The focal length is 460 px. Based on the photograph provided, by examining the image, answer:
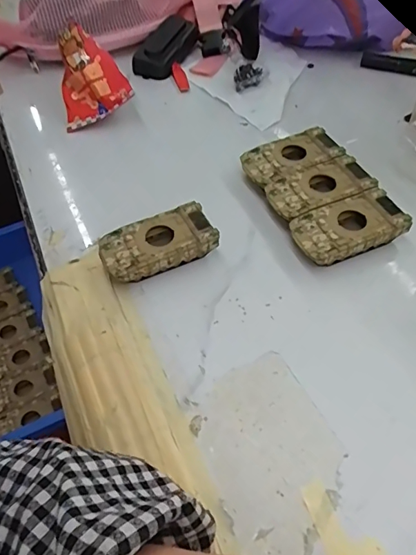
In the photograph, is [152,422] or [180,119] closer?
[152,422]

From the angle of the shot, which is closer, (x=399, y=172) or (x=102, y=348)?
(x=102, y=348)

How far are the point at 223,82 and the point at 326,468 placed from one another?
464 mm

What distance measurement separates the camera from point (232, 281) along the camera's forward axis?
1.277 feet

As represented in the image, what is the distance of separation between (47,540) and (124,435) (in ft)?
0.42

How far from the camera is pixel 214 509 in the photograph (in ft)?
0.91

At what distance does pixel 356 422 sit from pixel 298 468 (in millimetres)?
54

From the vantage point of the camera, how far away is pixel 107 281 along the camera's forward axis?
389 millimetres

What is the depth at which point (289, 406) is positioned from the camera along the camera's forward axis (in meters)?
0.32

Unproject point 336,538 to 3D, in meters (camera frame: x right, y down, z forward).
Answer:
(0.077, 0.156, 0.267)

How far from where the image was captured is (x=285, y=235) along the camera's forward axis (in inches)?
16.24

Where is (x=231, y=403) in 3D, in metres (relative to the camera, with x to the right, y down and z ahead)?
(0.017, 0.090, 0.321)

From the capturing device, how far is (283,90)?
0.56 metres

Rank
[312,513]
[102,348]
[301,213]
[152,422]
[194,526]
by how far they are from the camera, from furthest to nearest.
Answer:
1. [301,213]
2. [102,348]
3. [152,422]
4. [312,513]
5. [194,526]

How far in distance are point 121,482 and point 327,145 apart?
1.225 feet

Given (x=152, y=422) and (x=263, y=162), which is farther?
(x=263, y=162)

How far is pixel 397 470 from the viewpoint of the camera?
0.29 metres

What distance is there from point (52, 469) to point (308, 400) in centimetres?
18.7

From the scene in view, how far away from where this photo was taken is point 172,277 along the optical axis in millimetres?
394

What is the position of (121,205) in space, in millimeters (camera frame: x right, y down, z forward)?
(-111, -93, 591)

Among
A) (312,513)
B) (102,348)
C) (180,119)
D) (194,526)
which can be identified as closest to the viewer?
(194,526)

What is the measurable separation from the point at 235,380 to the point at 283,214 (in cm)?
16.0

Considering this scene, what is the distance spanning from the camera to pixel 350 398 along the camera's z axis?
0.33 metres
